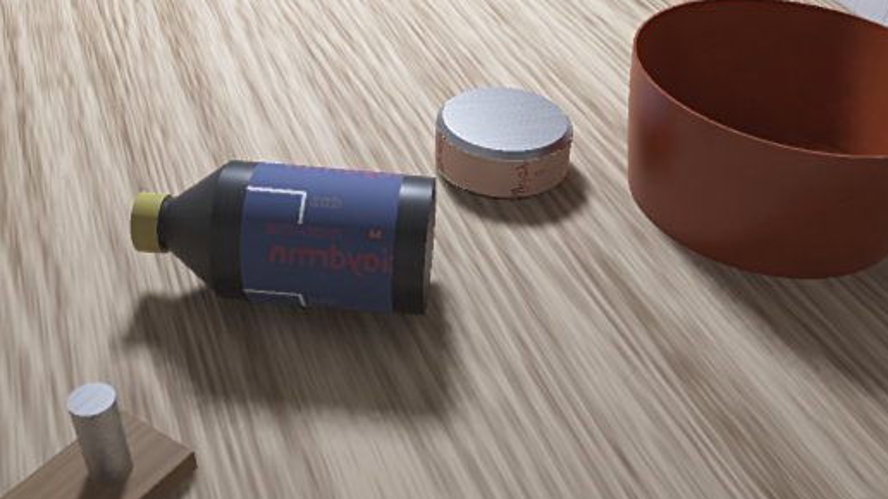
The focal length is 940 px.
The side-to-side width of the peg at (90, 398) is 1.7 cm.
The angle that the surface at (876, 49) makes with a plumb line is 5 deg.
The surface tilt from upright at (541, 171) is 0 deg.
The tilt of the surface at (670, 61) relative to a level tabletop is 83 deg.
